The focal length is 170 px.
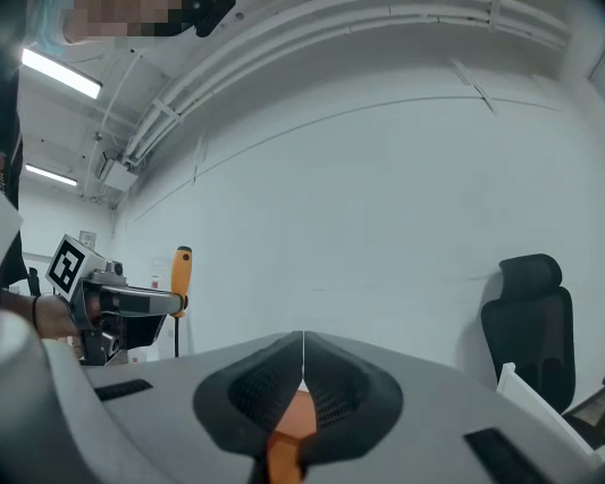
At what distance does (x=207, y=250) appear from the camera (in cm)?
120.7

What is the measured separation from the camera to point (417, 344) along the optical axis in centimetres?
59.1

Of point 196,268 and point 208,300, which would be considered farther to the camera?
point 196,268

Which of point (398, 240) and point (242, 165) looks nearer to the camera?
point (398, 240)

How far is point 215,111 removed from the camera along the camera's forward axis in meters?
1.72

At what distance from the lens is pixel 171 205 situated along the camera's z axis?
5.306 feet

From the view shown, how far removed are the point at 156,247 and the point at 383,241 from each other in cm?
224.0

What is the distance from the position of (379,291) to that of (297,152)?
0.93 metres

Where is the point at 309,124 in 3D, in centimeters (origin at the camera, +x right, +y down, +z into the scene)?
(4.1, -80.4, 104.1)

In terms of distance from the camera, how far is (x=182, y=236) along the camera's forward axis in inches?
55.15

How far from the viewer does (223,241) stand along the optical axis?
3.767 ft

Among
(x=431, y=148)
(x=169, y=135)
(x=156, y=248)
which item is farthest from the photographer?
(x=169, y=135)

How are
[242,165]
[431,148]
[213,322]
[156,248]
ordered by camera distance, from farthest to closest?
[156,248] → [242,165] → [213,322] → [431,148]

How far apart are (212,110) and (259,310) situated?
7.917 feet

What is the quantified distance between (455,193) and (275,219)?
960mm

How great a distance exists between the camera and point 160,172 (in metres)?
2.04

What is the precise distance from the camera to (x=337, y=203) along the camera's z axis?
2.815ft

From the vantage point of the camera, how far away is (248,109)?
55.15 inches

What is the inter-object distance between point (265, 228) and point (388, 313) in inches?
31.38

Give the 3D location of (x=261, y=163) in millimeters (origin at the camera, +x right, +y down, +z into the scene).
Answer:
(-290, -557, 1137)

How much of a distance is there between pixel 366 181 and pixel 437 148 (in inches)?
17.32

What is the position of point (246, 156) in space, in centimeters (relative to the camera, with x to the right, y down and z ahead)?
(-43.2, -66.3, 122.1)

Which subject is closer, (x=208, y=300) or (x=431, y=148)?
(x=431, y=148)
